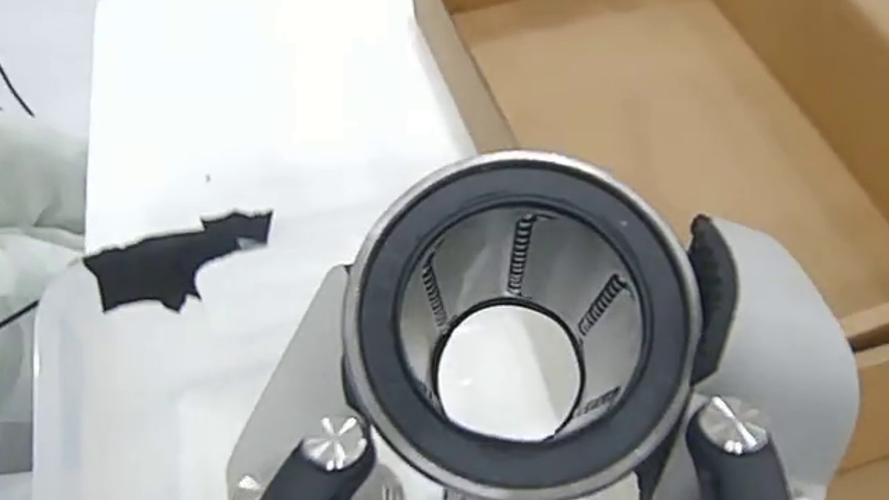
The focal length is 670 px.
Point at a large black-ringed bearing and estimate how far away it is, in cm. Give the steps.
Location: (567, 465)
Edges: (346, 300), (693, 353)
Apparent span = √((693 − 346)² + (353 − 300)²) = 351 px
Actual span ≈ 5.1 cm
Distance from the camera = focal length × actual span ÷ apparent span = 670 × 5.1 ÷ 351 = 9.7 cm
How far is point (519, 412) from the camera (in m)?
0.306
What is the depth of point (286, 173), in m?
0.378
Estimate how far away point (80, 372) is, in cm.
23.3
